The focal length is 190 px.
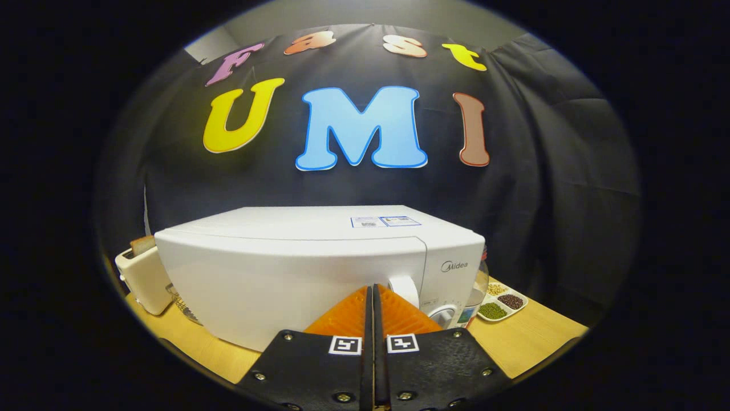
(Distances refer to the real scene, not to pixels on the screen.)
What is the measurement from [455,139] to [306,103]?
45.7 cm

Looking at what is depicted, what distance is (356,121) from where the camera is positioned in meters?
0.44

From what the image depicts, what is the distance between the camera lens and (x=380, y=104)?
17.36 inches

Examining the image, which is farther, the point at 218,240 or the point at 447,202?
the point at 447,202

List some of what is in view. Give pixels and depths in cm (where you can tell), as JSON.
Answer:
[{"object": "bean tray", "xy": [502, 302], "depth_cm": 30.1}, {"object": "jar", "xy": [478, 293], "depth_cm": 21.0}, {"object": "table", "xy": [530, 342]}]

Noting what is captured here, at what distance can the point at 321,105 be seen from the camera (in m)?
0.43

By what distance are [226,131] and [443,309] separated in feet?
2.38

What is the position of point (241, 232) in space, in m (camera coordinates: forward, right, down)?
(0.173, -0.143, 0.025)

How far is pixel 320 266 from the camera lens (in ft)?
0.47

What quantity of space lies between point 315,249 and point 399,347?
10.8 cm

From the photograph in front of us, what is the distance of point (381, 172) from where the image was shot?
469mm

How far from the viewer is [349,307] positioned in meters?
0.11

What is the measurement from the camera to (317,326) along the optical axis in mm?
82

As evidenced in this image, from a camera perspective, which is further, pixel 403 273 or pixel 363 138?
pixel 363 138

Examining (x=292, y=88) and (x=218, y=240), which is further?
(x=292, y=88)

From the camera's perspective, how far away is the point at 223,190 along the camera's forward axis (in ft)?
1.45

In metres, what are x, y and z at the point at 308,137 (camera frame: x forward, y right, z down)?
(0.445, -0.165, -0.231)

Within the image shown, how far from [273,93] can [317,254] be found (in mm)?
607
